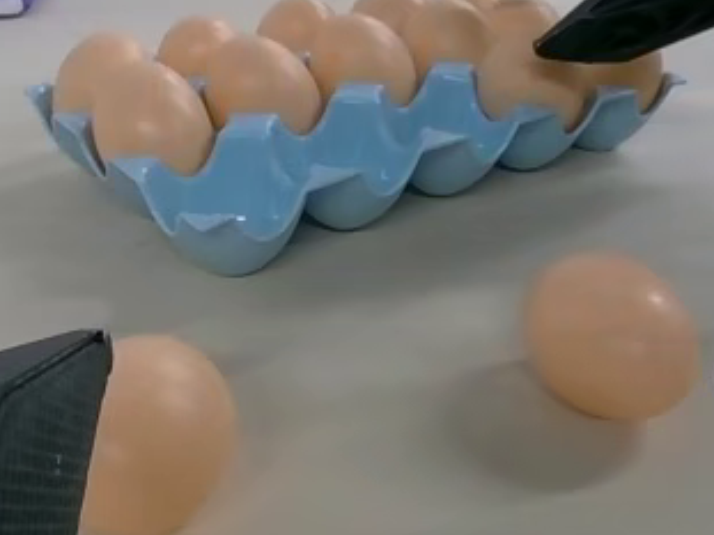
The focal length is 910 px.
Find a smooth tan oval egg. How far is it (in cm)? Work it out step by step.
Location: (357, 51)
Edges: (311, 50), (411, 63)
Size in the image = √((411 - 311)² + (63 - 50)²) = 101 px
True size ≈ 3.8 cm
Distance from the camera = focal length × true size / size in the image = 910 × 3.8 / 101 = 34.2 cm
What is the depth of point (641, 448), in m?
0.22
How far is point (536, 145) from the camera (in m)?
0.35
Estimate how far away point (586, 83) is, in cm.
35.1
